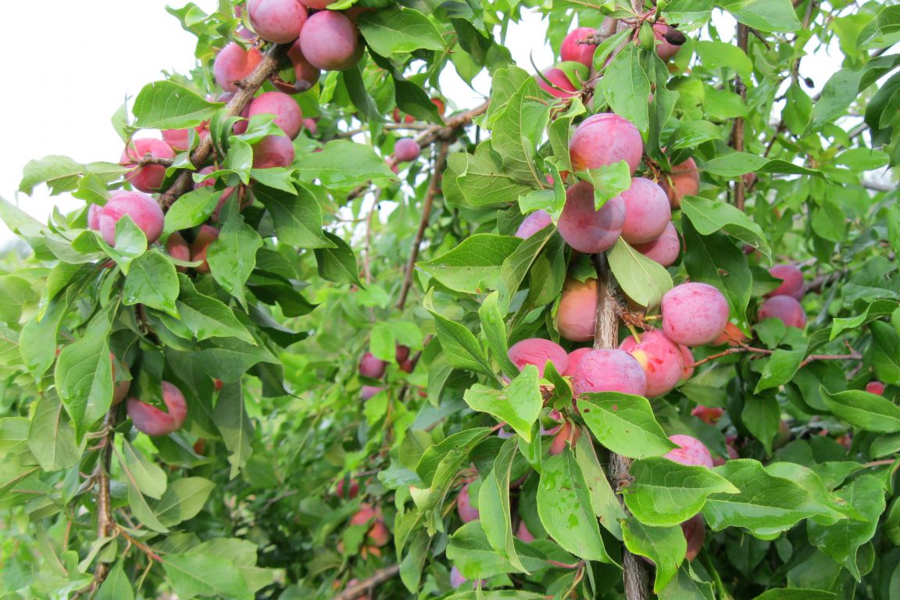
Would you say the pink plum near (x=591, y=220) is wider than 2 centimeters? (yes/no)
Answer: yes
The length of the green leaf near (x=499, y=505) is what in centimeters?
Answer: 6.7 centimeters
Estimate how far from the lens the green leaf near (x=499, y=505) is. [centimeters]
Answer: 52.1 centimeters
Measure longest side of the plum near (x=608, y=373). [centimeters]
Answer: 3.9 centimeters
